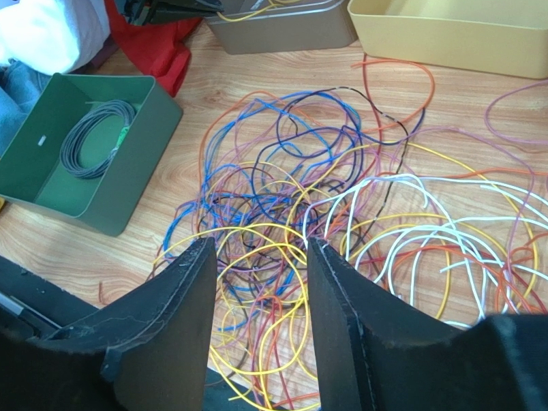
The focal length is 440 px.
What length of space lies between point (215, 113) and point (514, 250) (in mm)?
341

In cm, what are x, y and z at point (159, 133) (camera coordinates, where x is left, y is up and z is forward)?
(13.4, 8.3, 50.7)

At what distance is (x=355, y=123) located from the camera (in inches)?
16.55

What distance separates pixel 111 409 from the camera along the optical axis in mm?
57

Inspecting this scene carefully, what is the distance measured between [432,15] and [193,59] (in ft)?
0.98

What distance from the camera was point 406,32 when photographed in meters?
0.39

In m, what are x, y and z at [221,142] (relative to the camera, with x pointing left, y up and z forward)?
(0.059, 0.070, 0.488)

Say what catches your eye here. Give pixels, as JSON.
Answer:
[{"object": "cables", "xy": [363, 223]}]

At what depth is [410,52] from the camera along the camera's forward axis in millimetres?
415

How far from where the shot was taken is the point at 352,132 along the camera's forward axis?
42.0cm

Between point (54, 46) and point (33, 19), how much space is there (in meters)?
0.07

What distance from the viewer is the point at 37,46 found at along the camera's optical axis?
0.63 metres

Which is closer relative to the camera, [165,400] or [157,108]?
[165,400]

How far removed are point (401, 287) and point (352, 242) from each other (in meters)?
0.06

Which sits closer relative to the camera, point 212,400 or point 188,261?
point 188,261

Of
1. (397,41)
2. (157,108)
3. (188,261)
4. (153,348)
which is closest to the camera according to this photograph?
(153,348)

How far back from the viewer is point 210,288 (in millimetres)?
135

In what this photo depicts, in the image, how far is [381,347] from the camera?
0.183ft
